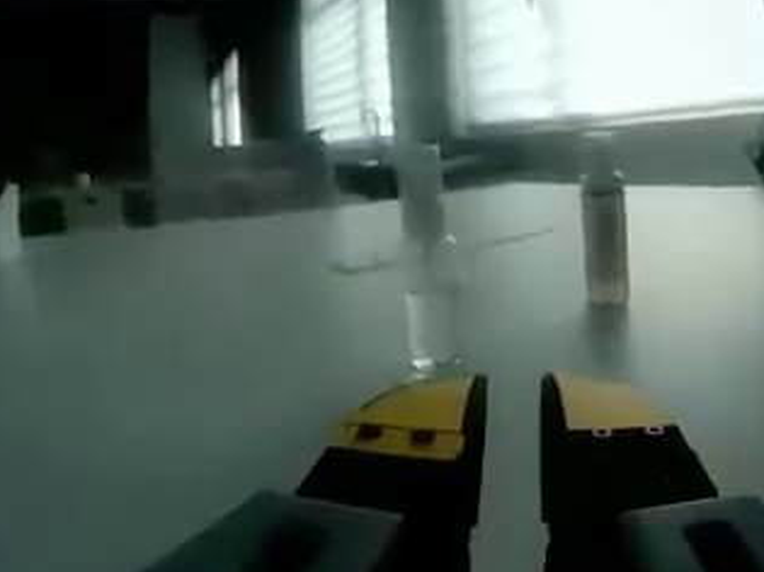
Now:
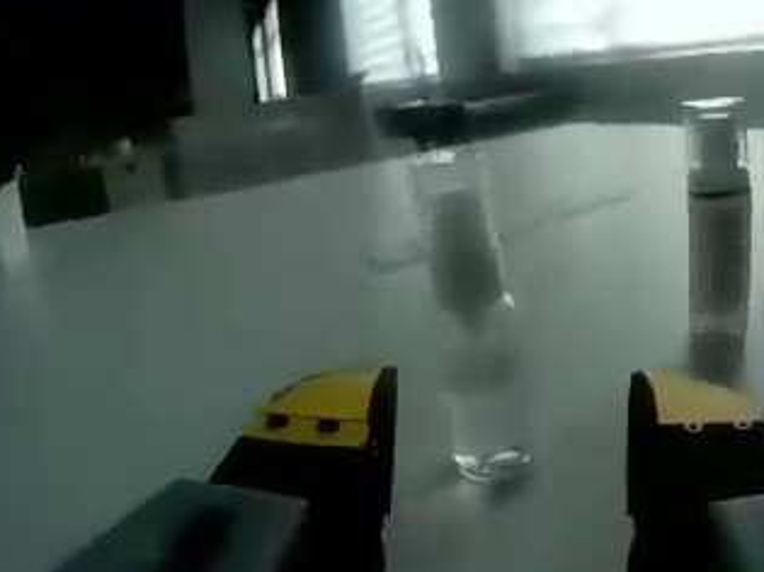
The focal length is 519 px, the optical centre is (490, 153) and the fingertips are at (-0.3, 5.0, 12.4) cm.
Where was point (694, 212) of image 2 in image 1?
[586, 207]
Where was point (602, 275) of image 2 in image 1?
[527, 288]
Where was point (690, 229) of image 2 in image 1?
[583, 223]
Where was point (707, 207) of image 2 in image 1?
[596, 203]
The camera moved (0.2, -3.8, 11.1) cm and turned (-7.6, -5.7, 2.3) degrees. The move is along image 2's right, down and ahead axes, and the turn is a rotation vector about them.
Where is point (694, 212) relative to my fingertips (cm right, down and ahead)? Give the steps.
In image 1: (586, 207)
Lens distortion: small
Corrected for the turn = (586, 207) rotated by (7.6, 5.7, -2.3) degrees = (641, 133)
Parallax in y = 133 - 212 = -79 px
Pixels from centre = 133 - 153 = -20 px
Depth = (focal length · move down - pixels from centre · move ahead) / parallax = (519 · (-3.8) - (-20) · 11.1) / (-79) = (-1972.2 - (-222)) / (-79) = -1750.2 / (-79) = 22.2 cm
Right of the camera ≈ 9.3 cm
Down from the camera ≈ 2.7 cm
From the fingertips = (right, down, depth) - fingertips = (9.3, 2.7, 22.2) - (-0.3, 5.0, 12.4) = (9.6, -2.3, 9.8) cm
Between the fingers? no
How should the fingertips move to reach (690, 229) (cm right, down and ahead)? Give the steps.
In image 1: (583, 223)
Lens distortion: small
Corrected for the turn = (583, 223) rotated by (7.6, 5.7, -2.3) degrees = (638, 150)
Parallax in y = 150 - 229 = -79 px
Pixels from centre = 150 - 153 = -3 px
Depth = (focal length · move down - pixels from centre · move ahead) / parallax = (519 · (-3.8) - (-3) · 11.1) / (-79) = (-1972.2 - (-33.3)) / (-79) = -1938.9 / (-79) = 24.5 cm
Right of the camera ≈ 10.1 cm
Down from the camera ≈ 3.8 cm
From the fingertips = (right, down, depth) - fingertips = (10.1, 3.8, 24.5) - (-0.3, 5.0, 12.4) = (10.4, -1.2, 12.1) cm
Between the fingers? no
